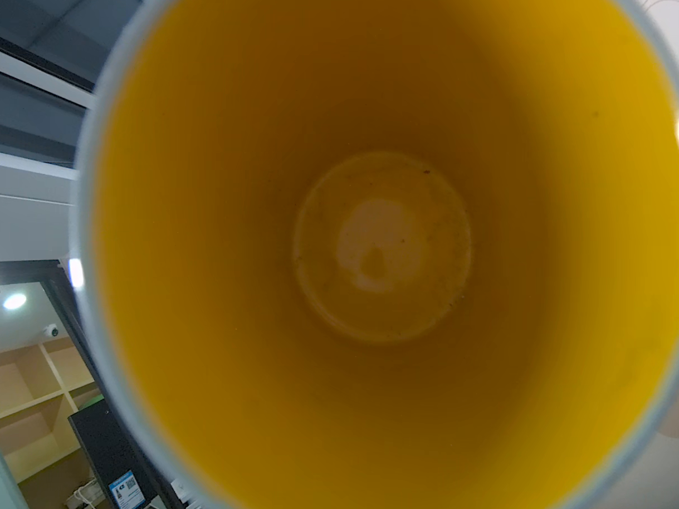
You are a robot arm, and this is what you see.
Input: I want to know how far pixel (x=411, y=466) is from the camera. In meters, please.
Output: Approx. 0.077 meters.
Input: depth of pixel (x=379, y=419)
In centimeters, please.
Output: Approx. 9.4 centimeters.
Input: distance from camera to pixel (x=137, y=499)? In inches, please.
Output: Approx. 33.3 inches.
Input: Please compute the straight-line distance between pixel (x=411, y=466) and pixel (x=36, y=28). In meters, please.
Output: Approx. 3.140 meters.
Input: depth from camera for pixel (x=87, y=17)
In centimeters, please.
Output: Approx. 245.8 centimeters.
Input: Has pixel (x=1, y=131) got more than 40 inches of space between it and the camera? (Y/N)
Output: Y.
